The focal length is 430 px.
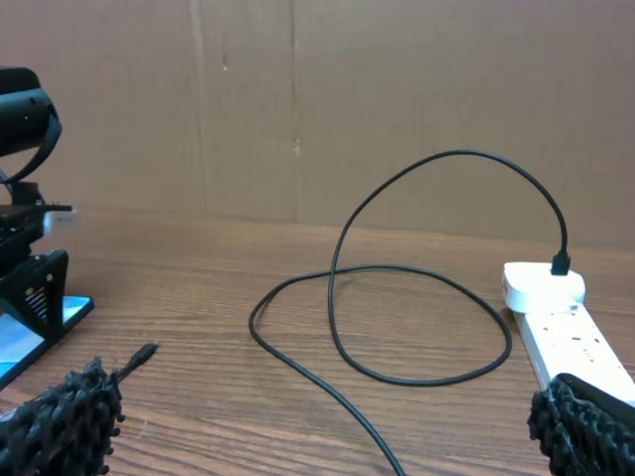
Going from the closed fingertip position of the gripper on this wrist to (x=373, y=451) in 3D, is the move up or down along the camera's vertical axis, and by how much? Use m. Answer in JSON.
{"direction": "down", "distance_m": 0.113}

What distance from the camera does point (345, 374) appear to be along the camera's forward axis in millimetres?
362

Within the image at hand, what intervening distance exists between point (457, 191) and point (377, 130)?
5.49 inches

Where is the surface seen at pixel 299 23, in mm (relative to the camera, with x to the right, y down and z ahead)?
(-23, -283, 563)

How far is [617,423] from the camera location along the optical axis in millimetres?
71

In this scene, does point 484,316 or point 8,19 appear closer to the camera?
point 484,316

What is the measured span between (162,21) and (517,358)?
612mm

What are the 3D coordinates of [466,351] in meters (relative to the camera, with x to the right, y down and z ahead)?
(0.135, 0.102, 0.382)

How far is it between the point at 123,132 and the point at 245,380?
1.595 feet

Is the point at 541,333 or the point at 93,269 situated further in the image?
the point at 93,269

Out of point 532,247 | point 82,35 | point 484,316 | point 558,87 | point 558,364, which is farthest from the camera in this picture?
point 82,35

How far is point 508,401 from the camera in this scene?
1.076ft

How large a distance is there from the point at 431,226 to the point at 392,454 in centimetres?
39.2

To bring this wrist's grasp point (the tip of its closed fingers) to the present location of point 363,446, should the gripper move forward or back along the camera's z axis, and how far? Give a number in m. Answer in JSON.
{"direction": "forward", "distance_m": 0.203}

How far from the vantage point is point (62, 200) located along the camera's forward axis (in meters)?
0.747

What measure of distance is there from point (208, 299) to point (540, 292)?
33.4cm

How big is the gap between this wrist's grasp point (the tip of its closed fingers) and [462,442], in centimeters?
24.9

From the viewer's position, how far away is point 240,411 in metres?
0.330

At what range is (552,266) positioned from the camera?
0.387 metres

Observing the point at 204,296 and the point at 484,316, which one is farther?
the point at 204,296

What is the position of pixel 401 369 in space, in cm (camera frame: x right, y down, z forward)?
(7.2, 11.3, 36.4)

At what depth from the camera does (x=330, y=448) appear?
297mm

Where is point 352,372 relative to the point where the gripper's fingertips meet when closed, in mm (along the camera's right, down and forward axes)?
(26, 80, 270)

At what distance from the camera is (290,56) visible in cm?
58.0

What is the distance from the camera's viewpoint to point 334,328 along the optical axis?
41.5 cm

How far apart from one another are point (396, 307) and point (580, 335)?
170mm

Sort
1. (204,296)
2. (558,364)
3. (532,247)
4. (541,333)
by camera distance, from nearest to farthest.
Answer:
(558,364) < (541,333) < (204,296) < (532,247)
